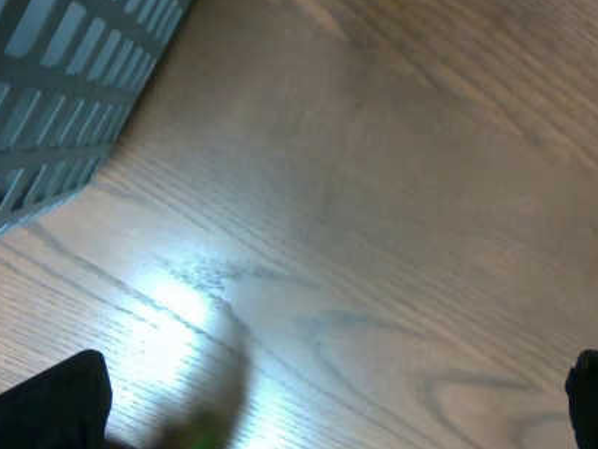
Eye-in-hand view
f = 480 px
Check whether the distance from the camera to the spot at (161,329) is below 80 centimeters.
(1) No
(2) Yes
(2)
